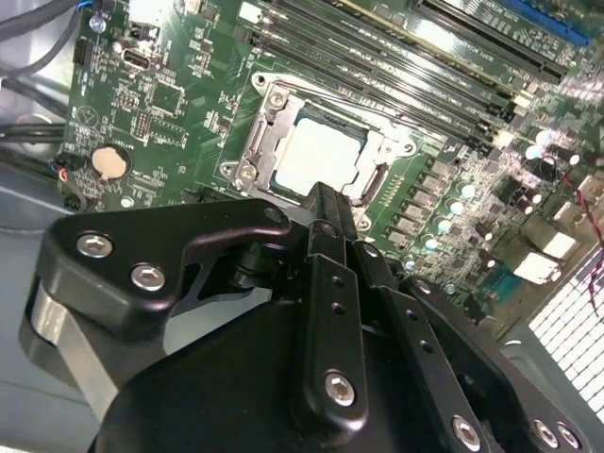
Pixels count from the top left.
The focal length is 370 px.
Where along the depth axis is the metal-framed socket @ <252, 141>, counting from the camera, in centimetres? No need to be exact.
22
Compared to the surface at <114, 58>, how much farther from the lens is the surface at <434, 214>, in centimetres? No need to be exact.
4
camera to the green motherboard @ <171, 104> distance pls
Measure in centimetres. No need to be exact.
21
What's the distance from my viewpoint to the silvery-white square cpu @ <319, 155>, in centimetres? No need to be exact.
22
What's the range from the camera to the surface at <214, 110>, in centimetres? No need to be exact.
22
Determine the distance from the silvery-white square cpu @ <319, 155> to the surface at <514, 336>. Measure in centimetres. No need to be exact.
18
